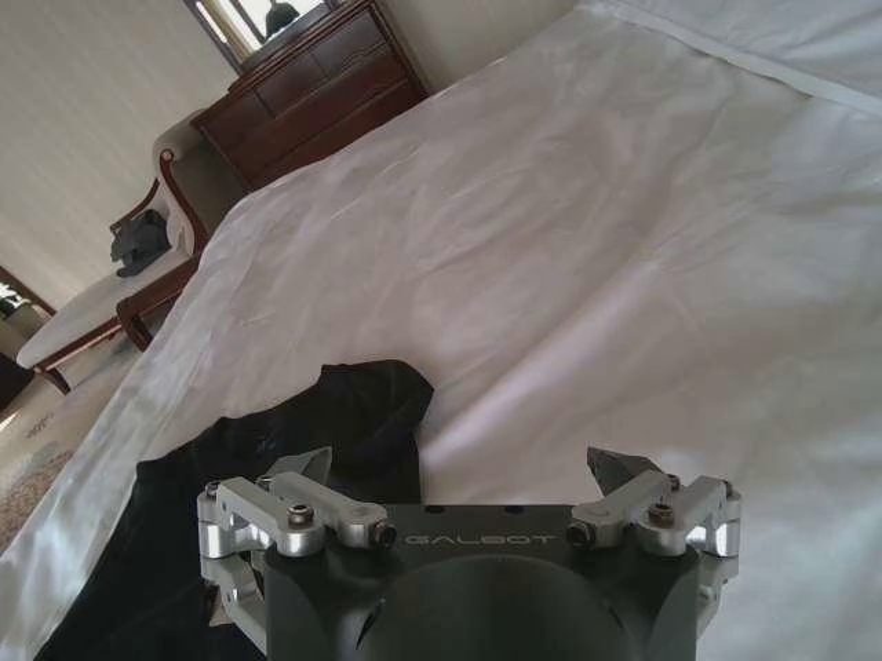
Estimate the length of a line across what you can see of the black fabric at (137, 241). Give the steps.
Real span ~ 28.5 cm
Endpoints: (127, 222), (150, 263)
Apparent span = sqrt((150 - 127)**2 + (263 - 222)**2) = 47 px
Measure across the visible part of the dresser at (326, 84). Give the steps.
Real span ~ 113.5 cm
Endpoints: (216, 150), (398, 42)
Apparent span = sqrt((398 - 216)**2 + (150 - 42)**2) = 212 px
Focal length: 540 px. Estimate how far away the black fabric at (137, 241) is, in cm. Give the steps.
Distance from the camera = focal length * real span / apparent span = 540 * 28.5 / 47 = 327.4 cm
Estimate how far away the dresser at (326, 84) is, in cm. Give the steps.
Distance from the camera = focal length * real span / apparent span = 540 * 113.5 / 212 = 289.1 cm
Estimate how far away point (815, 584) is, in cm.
24.5
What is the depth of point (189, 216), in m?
2.878
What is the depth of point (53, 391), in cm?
378.5
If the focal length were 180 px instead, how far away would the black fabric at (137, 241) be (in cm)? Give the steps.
Distance from the camera = focal length * real span / apparent span = 180 * 28.5 / 47 = 109.1 cm
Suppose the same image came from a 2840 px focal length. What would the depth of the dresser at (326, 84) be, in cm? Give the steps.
Distance from the camera = focal length * real span / apparent span = 2840 * 113.5 / 212 = 1520.5 cm
